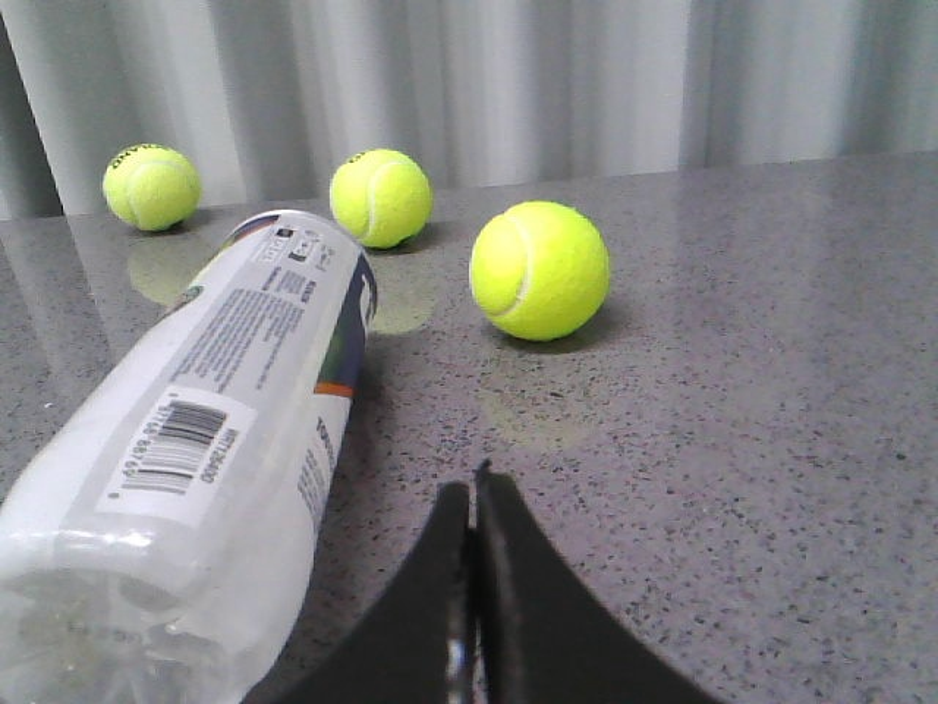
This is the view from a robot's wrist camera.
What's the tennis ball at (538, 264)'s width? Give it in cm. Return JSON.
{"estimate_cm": 6.4}
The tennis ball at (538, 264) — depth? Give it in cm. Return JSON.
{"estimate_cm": 31.3}
